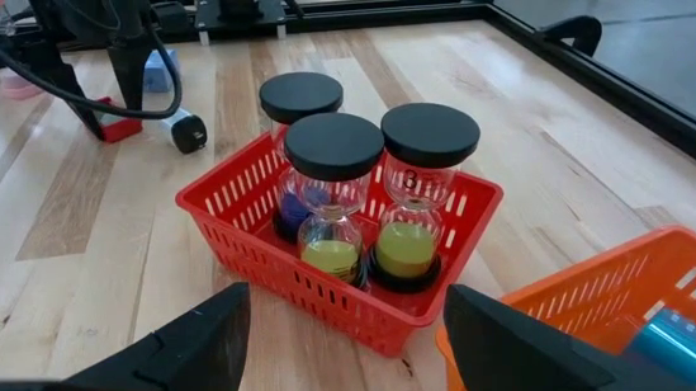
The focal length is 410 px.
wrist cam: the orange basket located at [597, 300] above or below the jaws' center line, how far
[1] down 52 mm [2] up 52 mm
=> 1
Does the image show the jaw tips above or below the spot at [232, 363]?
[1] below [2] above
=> 2
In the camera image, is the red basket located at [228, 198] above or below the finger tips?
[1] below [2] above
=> 2
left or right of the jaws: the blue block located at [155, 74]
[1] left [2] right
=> 1
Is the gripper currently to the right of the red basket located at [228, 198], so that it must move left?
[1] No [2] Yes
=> 2
